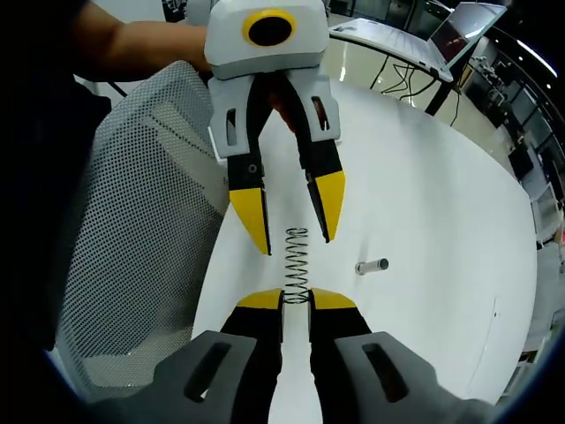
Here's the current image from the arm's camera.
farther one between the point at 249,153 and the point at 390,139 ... The point at 390,139
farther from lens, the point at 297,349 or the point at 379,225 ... The point at 379,225
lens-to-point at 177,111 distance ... 16.0 centimetres
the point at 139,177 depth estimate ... 14.6 centimetres
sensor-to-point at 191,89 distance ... 15.8 centimetres
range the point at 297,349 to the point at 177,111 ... 30.1 centimetres
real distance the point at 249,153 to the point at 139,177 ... 13.5 centimetres
